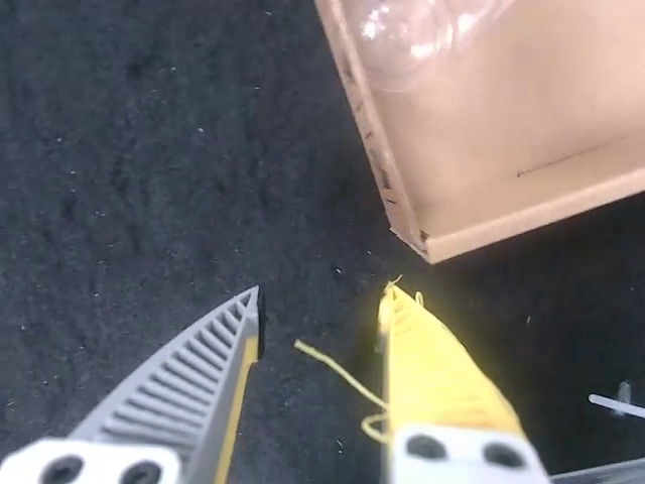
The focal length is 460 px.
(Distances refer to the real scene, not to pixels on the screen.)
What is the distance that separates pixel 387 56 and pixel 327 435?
148 millimetres

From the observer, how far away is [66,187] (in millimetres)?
175

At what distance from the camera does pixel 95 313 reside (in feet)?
0.592

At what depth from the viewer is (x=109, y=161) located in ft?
0.571

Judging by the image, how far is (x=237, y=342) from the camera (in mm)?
105

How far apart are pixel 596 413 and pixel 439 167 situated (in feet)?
0.383

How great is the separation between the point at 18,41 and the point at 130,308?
0.108m

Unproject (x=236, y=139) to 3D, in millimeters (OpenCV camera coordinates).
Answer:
(-28, -36, 172)

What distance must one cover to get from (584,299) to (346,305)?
92 millimetres

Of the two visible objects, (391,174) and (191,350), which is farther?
(391,174)

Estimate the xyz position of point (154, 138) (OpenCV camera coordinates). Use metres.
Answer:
(-0.059, -0.036, 0.173)

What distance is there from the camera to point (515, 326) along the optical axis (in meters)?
0.179

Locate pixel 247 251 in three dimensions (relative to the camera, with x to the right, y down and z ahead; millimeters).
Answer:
(-24, 6, 177)

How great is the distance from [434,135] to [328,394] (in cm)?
10.9

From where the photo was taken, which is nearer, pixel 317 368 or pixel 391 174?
pixel 391 174

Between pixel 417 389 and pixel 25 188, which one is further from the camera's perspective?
pixel 25 188

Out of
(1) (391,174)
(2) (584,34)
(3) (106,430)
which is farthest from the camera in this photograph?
(2) (584,34)

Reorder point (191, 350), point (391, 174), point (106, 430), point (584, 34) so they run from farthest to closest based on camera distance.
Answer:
point (584, 34), point (391, 174), point (191, 350), point (106, 430)

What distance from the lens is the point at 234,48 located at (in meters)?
0.169

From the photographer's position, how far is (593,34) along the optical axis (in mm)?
167

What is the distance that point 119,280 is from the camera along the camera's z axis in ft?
0.587

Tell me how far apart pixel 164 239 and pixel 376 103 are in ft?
0.313

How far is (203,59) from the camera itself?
0.170 metres
